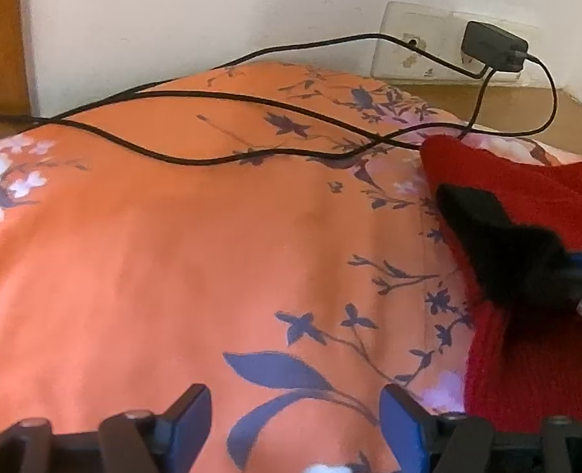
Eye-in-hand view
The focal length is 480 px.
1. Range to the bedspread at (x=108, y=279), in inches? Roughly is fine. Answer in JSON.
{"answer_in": 9}
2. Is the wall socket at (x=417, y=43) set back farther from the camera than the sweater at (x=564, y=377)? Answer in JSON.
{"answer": true}
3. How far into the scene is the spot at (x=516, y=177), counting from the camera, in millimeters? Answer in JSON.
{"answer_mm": 324}
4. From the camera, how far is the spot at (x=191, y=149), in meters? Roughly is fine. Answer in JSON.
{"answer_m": 0.31}
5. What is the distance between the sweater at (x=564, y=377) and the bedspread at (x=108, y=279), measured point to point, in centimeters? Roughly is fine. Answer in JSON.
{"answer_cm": 24}
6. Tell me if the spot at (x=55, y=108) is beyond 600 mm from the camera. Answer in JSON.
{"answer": false}
